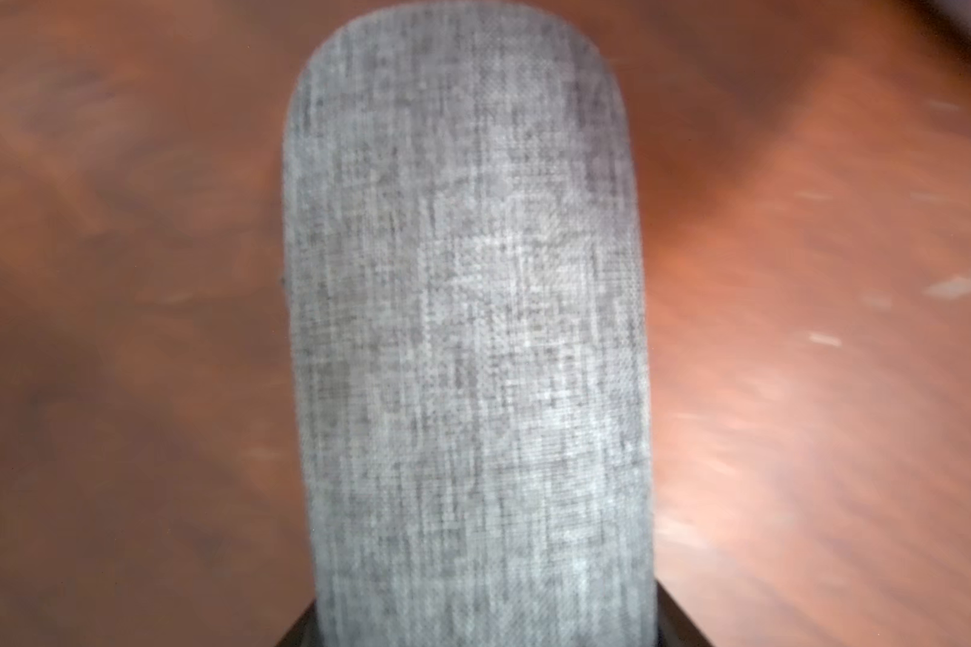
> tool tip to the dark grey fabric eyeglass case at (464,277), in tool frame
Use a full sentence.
The dark grey fabric eyeglass case at (464,277) is 1 centimeter to the left, 7 centimeters up and 0 centimeters back.
